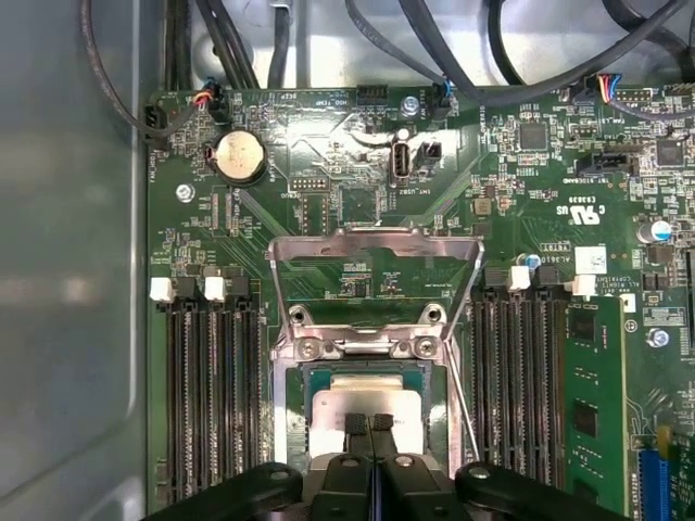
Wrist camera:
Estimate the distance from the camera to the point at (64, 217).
Estimated at 5.1 inches.
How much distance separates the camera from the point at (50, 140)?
Estimated at 4.9 inches.
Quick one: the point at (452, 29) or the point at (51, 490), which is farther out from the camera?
The point at (452, 29), it's more distant.
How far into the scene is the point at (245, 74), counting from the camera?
7.6 inches, roughly.
